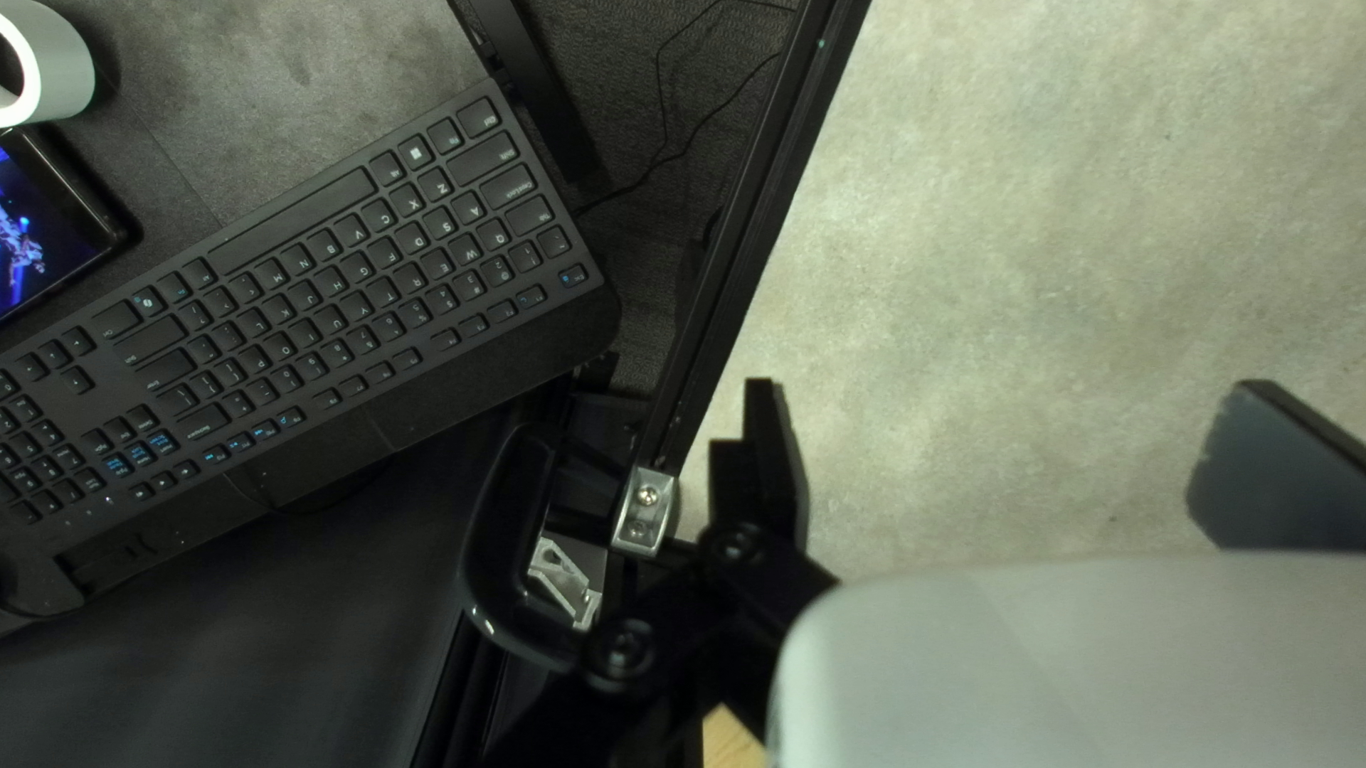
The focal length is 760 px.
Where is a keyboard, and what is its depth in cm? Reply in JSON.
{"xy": [395, 265], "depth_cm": 44.3}
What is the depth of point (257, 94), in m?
0.420
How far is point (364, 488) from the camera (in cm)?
90.8
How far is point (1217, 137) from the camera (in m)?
0.265
